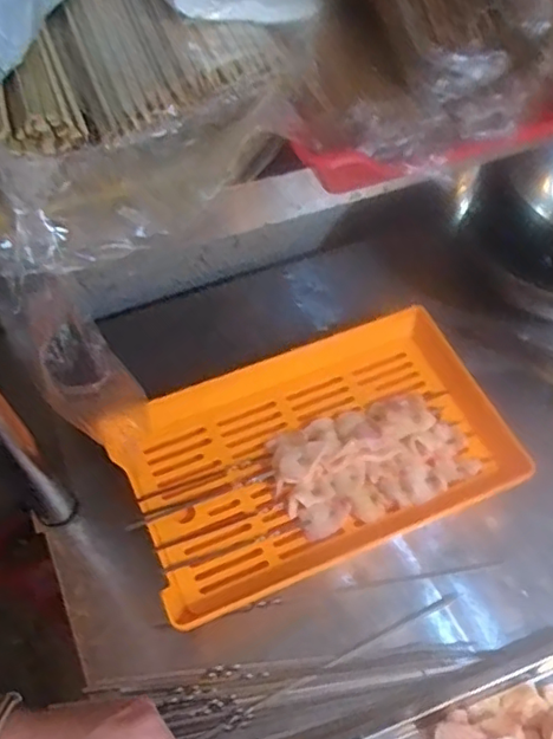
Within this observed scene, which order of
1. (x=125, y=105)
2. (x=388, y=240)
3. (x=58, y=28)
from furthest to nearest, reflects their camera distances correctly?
(x=388, y=240)
(x=58, y=28)
(x=125, y=105)

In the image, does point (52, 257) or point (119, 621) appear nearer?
point (52, 257)

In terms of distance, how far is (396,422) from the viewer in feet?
2.039

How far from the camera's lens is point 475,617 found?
549 millimetres

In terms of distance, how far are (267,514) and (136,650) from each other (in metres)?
0.159

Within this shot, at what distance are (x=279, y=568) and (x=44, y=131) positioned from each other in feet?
1.241

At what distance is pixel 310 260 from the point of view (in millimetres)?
793

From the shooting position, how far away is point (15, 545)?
3.148ft

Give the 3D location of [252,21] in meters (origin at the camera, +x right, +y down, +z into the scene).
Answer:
(-0.012, -0.179, 0.385)

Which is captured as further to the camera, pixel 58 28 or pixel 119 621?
pixel 119 621

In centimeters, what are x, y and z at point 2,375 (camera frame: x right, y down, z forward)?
(-21.7, 0.8, 55.3)

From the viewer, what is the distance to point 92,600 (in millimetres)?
571

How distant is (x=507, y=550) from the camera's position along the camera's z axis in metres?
0.591

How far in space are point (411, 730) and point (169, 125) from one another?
449 millimetres

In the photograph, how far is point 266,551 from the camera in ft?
1.884

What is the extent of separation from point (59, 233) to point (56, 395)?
0.423 ft

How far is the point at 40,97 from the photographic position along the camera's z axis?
343mm

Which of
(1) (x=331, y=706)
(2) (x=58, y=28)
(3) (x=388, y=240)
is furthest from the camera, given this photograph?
(3) (x=388, y=240)

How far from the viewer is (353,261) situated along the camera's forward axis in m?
0.791

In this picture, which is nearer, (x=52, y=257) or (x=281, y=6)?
(x=52, y=257)

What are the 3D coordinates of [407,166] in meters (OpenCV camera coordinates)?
(0.072, -0.108, 0.385)

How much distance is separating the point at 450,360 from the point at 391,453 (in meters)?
0.122

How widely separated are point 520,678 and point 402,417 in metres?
0.246
